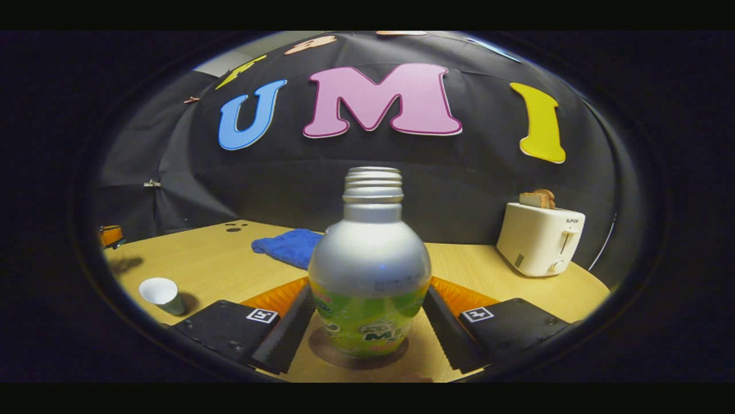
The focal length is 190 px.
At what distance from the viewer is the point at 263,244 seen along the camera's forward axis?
357mm

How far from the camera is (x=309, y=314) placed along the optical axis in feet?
0.34

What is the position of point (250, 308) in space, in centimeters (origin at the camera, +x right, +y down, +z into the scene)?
(-6.6, 6.1, 7.3)

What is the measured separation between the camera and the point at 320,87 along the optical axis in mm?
358

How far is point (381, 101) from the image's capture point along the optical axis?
34.6 cm

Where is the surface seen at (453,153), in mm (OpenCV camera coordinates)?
(187, -145, 356)

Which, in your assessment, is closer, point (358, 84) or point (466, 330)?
point (466, 330)

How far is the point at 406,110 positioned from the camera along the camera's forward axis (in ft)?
1.13

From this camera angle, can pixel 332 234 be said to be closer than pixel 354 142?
Yes

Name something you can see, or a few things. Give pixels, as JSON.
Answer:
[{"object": "round coaster", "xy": [321, 351]}]

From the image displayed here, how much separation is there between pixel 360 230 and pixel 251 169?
55.0 cm

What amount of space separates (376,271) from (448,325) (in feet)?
0.18

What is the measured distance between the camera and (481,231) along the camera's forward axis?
41.2cm

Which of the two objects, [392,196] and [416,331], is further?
[416,331]

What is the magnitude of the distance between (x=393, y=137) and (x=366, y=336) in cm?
39.7

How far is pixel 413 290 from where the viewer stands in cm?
8.4

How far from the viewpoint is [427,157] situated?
0.37m

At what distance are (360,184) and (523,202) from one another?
0.42 meters
